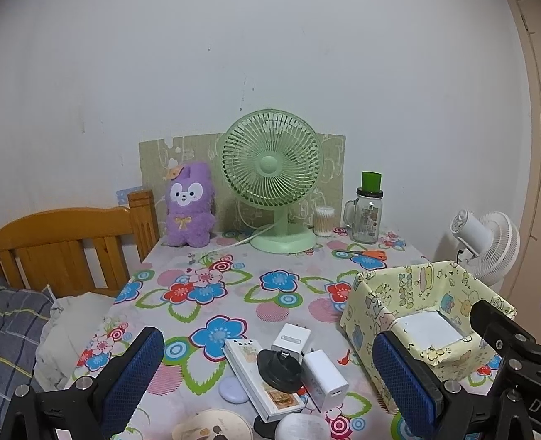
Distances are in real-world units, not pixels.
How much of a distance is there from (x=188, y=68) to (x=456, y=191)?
989mm

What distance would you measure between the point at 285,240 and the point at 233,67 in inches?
19.68

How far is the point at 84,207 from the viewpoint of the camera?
26.36 inches

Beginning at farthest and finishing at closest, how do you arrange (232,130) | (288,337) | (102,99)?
(102,99)
(232,130)
(288,337)

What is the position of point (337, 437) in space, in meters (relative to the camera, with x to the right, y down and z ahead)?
(0.069, 0.212, 0.178)

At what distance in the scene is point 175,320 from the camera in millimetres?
363

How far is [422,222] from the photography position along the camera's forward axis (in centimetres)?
80.8

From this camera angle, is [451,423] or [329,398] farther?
[329,398]

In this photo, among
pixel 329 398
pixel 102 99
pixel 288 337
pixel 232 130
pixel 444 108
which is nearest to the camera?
pixel 329 398

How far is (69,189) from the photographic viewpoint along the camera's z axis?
65.1 centimetres

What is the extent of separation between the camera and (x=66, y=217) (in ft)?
2.096

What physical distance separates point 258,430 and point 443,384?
215 mm

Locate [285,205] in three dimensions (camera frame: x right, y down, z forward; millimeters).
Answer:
(32, -31, 556)

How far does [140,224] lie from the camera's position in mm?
673

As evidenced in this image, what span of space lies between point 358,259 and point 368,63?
0.593 metres

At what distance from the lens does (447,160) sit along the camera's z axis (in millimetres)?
746

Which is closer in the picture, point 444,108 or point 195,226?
point 195,226

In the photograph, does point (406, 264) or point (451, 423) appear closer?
point (451, 423)

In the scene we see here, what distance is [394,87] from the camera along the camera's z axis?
66.4 cm

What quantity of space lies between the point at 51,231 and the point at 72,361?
1.798 ft

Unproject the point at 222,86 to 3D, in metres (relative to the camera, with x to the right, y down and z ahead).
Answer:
(-0.130, -0.376, 0.632)

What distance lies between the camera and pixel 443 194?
783 millimetres

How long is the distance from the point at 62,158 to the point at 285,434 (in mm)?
925
